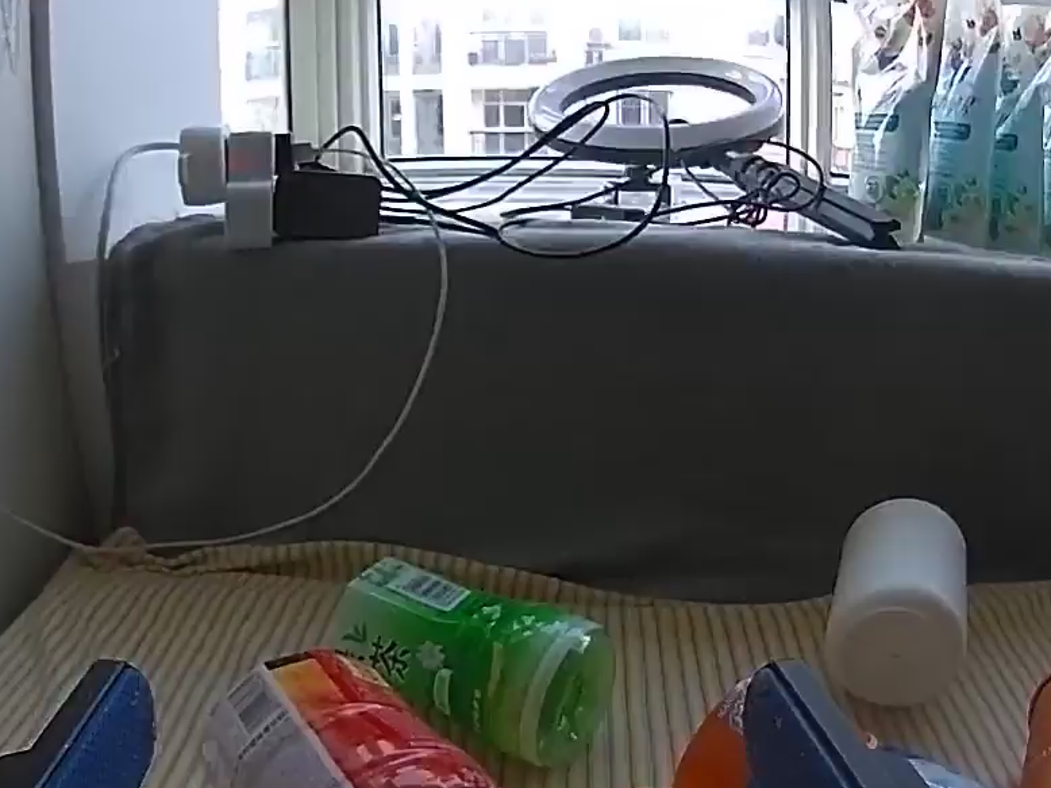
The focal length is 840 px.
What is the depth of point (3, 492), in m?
0.474
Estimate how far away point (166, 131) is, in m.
0.638
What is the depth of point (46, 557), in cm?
51.5
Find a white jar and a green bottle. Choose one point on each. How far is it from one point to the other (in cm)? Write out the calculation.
White jar: pixel (896, 631), depth ≈ 33.1 cm
Green bottle: pixel (514, 675), depth ≈ 31.4 cm
Gap in the image plane ≈ 17.7 cm
Depth gap = 33.1 - 31.4 = 1.7 cm
Distance = √(gap in the image plane² + depth gap²) = √(17.7² + 1.7²) = 17.8 cm
